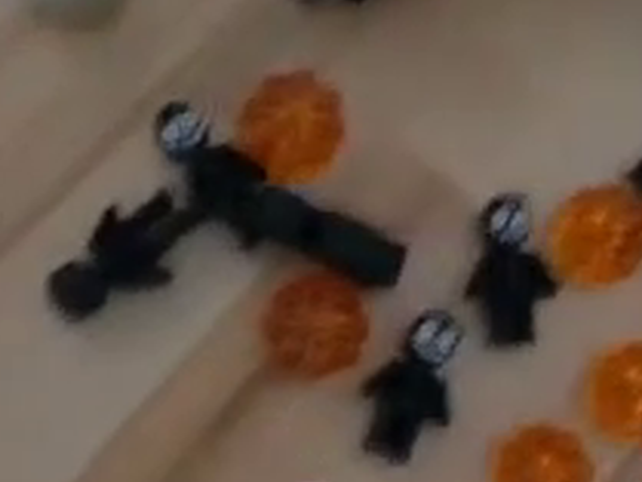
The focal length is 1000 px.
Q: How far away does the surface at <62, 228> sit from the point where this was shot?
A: 0.228 meters
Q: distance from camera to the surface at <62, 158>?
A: 0.231 meters
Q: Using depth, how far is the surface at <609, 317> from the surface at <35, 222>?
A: 0.133 meters
